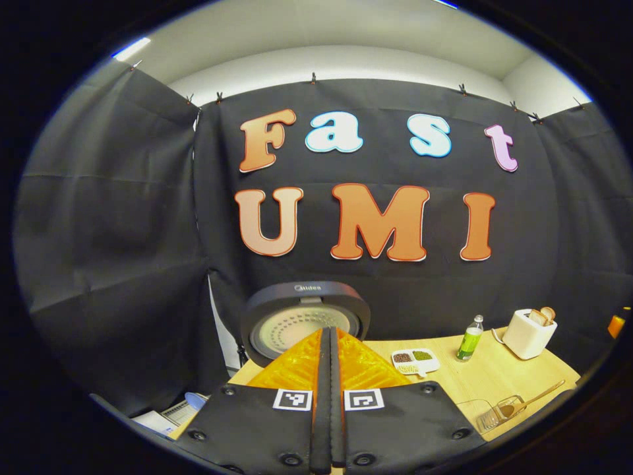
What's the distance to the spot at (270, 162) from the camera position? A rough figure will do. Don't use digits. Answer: Eighty-two centimetres.
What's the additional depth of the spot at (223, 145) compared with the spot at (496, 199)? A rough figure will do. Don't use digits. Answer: Twenty-eight centimetres.
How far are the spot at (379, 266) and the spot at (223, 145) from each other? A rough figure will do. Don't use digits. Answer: Ninety-four centimetres.
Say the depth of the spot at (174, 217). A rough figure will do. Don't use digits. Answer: Seventy-seven centimetres.
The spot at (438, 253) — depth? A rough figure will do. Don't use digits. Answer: Sixty-seven centimetres.
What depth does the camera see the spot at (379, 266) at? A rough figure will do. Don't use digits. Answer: Seventy-three centimetres.
